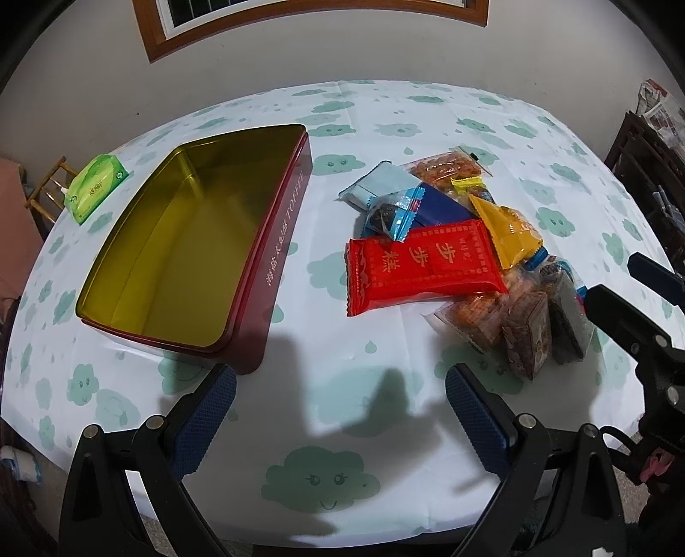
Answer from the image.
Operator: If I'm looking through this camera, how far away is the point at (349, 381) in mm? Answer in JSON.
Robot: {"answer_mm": 157}
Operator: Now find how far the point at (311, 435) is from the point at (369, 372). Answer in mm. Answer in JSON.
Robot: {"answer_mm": 54}
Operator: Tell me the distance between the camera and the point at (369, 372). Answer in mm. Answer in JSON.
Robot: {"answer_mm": 159}
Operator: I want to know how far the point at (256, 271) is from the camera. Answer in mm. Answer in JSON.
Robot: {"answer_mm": 147}
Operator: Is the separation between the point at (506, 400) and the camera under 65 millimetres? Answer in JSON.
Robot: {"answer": false}
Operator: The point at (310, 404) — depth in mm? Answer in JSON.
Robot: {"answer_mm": 151}
